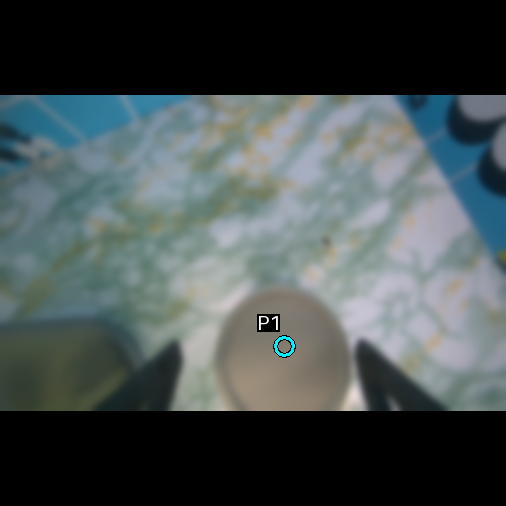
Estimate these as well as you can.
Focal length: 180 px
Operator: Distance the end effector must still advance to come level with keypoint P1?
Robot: About 0.8 centimetres.
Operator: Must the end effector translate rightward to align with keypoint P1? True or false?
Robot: True.
